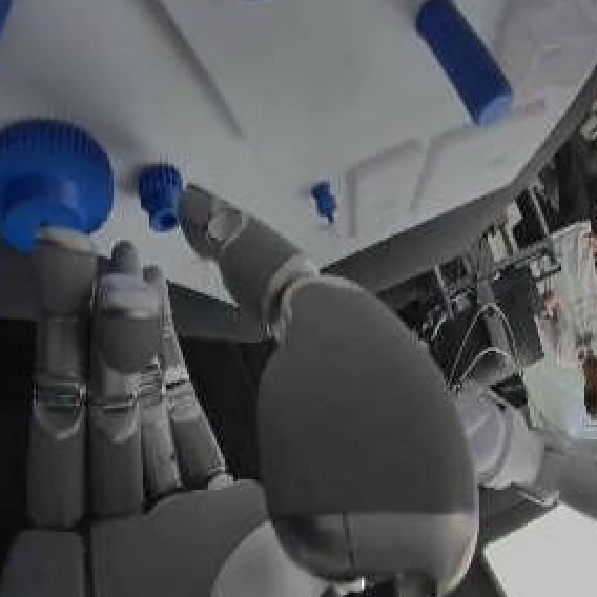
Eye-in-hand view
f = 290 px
1. In this picture, how far from the camera is the blue knob at (40, 181)? Report lengths in cm. No need to be exact. Say it as you would aloud.
Seven centimetres.
2. Taking depth into account, what's the distance between the blue knob at (40, 181) and the point at (68, 55)? Report lengths in cm. No need to be exact. Say it as you would aloud.
Four centimetres.
3. I need to know which is nearer the camera, the point at (423, 141) or the point at (116, 154).
The point at (116, 154).
4. Can you tell how far the point at (68, 55) is from the camera? Report lengths in cm. No need to be exact. Say it as you would aloud.
Five centimetres.
5. camera to the point at (131, 76) distance pls
Report lengths in cm. No need to be exact. Say it as you would aloud.
Seven centimetres.
6. Which is closer to where the photo was taken from, the point at (62, 64) or the point at (259, 114)?
The point at (62, 64).
7. Need depth of the point at (141, 47) from the camera. Report lengths in cm. No need to be exact. Say it as you would aloud.
Seven centimetres.
